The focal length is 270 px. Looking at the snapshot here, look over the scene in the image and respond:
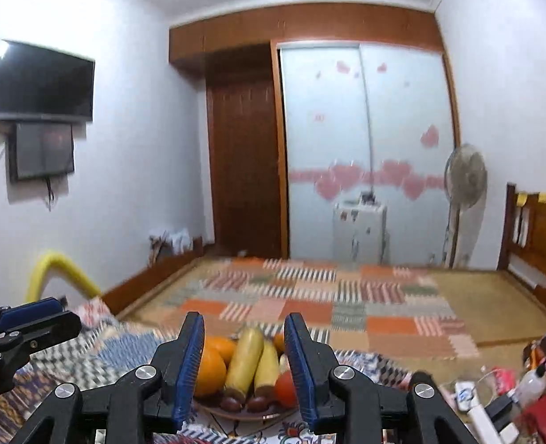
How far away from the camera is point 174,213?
8.061 ft

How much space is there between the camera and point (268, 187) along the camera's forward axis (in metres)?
2.909

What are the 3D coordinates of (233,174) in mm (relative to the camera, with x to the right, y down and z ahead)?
(-426, -529, 2979)

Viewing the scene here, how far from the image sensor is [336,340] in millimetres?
760

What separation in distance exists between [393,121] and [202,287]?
6.242 ft

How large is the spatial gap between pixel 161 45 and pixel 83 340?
8.611 feet

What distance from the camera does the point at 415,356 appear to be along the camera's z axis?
64.0 cm

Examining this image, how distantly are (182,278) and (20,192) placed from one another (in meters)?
0.972

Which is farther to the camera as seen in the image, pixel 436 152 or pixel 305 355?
pixel 436 152

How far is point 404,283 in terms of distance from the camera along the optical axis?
1.155 m

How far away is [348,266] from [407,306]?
49.7 centimetres

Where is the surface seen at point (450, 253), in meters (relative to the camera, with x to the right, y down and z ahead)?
(1.450, 0.205, 1.876)

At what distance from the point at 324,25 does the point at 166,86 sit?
5.038ft

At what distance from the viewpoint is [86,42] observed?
1.201 m

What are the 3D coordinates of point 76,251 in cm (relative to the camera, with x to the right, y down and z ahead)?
(-113.3, 14.0, 129.7)

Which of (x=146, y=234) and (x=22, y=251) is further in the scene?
(x=146, y=234)

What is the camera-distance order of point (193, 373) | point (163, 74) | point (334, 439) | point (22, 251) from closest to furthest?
1. point (193, 373)
2. point (334, 439)
3. point (22, 251)
4. point (163, 74)

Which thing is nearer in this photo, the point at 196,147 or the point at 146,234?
the point at 146,234

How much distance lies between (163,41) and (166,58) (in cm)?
19.8

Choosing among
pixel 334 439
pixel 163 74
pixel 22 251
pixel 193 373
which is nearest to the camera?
pixel 193 373

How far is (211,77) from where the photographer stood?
2.801 metres

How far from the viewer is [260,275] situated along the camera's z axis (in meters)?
1.314

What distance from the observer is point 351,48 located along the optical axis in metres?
1.941
